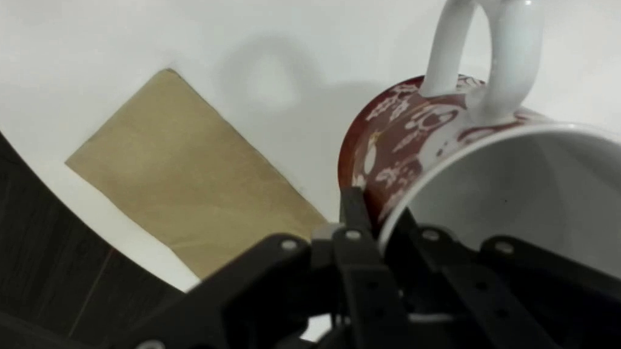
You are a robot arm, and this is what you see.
Query: Please estimate how far the spot at x=154, y=325 lies from the spot at x=82, y=272. Use millimetres.
Result: about 1403 millimetres
Query: Is the spot at x=206, y=259 nearer to the point the photo was taken from than the spot at x=425, y=91?
Result: no
Query: How much distance separates the camera from the spot at x=16, y=302 (millimetres)?
Result: about 1386 millimetres
Query: I'd like the distance from the camera to the spot at x=524, y=37. Use millimetres.
Result: about 120 millimetres
Query: Tell me whether the spot at x=154, y=325 is closer to the camera than the spot at x=82, y=272.
Result: yes
Query: camera to the spot at x=537, y=342 distance pls
Use millimetres.
Result: about 81 millimetres
